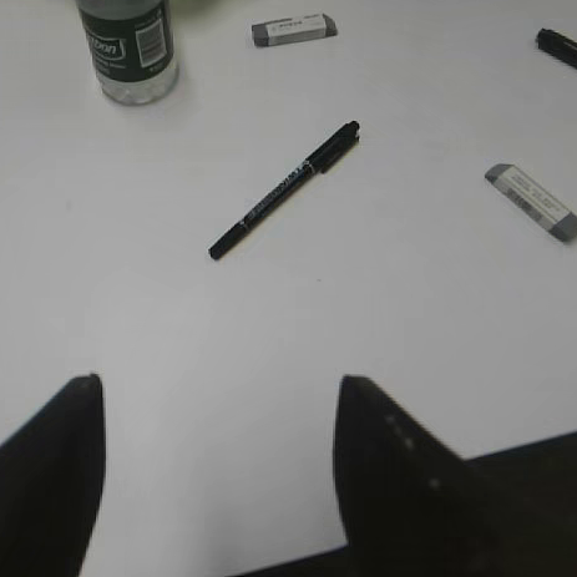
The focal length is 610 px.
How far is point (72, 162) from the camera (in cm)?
41.6
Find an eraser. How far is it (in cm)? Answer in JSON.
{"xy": [310, 28], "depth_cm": 45.5}
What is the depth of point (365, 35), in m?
0.46
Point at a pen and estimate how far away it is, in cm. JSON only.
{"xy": [344, 140], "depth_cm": 40.6}
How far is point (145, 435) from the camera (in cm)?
32.8
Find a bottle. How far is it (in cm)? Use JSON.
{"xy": [125, 16], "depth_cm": 37.1}
